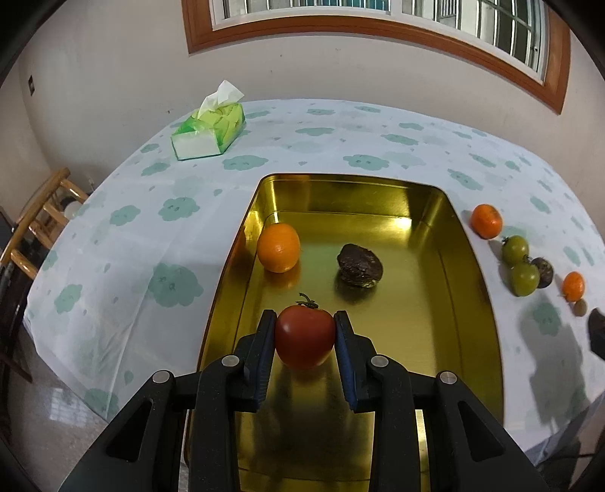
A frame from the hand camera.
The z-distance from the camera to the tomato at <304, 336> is 0.10 metres.
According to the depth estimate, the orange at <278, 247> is 0.17 metres from the camera.
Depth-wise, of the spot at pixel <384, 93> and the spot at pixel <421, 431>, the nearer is the spot at pixel <421, 431>.
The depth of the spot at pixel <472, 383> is 0.11 metres.
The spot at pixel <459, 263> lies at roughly 0.16 metres from the camera.
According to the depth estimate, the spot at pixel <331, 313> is 0.17 metres from the camera.
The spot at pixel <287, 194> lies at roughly 0.21 metres from the camera.
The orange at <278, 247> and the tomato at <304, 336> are 0.09 metres apart.
